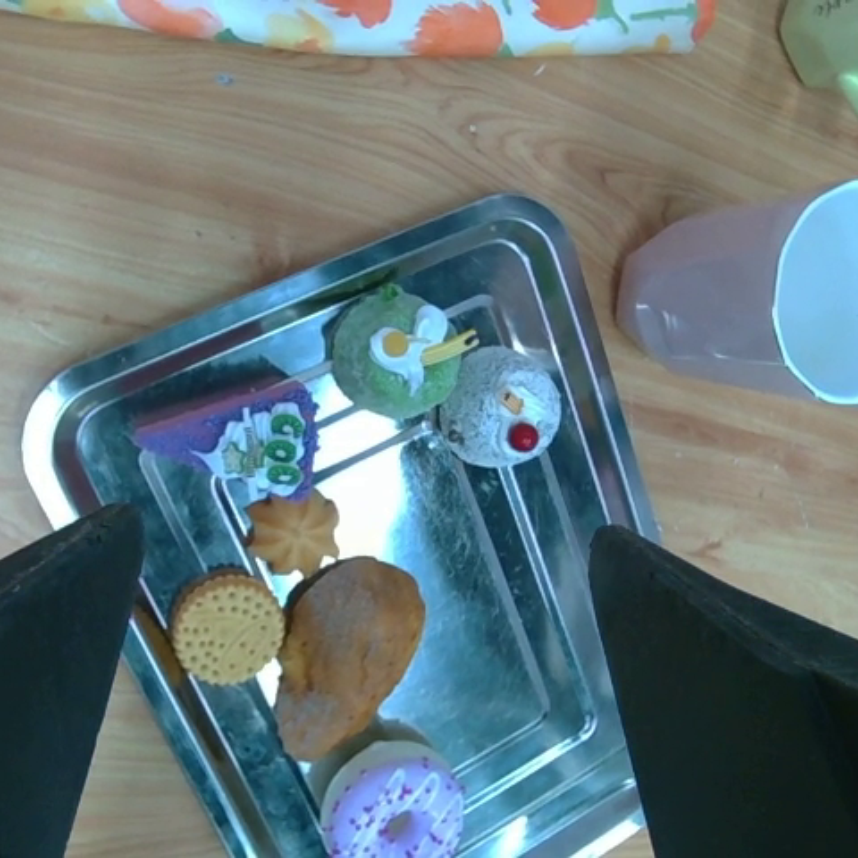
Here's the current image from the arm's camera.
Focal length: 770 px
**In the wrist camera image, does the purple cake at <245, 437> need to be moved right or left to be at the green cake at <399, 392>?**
Right.

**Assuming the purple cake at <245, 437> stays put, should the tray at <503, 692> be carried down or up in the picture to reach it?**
Up.

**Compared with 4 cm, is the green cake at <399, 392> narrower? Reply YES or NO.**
NO.

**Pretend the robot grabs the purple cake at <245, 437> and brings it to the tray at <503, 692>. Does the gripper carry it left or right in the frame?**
Right.

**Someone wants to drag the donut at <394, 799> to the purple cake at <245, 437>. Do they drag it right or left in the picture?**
Left.

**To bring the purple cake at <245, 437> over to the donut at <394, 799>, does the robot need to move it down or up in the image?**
Down.

